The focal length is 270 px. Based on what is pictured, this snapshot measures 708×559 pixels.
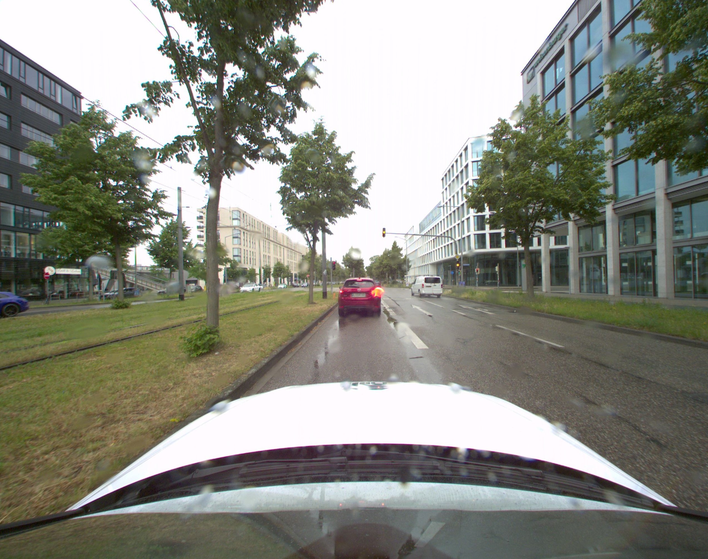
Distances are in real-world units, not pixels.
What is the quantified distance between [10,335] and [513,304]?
19.2 meters

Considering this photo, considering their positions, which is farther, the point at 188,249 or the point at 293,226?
the point at 188,249

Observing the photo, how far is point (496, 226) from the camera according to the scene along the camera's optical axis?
1859 cm

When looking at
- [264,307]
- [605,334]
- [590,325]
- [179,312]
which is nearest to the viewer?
[605,334]

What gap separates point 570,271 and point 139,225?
114 feet

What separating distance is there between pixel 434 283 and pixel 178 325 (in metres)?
18.3

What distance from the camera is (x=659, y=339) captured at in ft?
21.1

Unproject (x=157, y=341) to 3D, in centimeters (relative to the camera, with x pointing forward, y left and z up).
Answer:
(675, 480, -149)

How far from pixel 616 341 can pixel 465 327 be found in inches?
138

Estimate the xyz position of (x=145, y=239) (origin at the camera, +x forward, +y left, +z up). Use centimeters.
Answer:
(1707, 1282, 242)

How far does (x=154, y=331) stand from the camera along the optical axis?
797 cm

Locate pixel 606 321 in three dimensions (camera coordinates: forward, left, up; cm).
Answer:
(837, -802, -132)

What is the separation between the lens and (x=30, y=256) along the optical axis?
3437cm

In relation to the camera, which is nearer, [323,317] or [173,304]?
[323,317]

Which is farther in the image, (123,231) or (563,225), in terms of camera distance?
(563,225)

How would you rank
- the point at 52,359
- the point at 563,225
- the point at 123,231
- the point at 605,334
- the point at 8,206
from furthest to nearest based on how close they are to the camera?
1. the point at 8,206
2. the point at 563,225
3. the point at 123,231
4. the point at 605,334
5. the point at 52,359

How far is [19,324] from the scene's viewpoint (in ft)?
35.1

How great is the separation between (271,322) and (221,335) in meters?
3.88

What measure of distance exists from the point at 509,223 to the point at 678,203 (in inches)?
519

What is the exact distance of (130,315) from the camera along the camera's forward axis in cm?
1250

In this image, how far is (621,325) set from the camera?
7.74 metres

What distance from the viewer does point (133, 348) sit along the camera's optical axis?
6168 millimetres

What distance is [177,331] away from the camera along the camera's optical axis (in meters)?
8.14
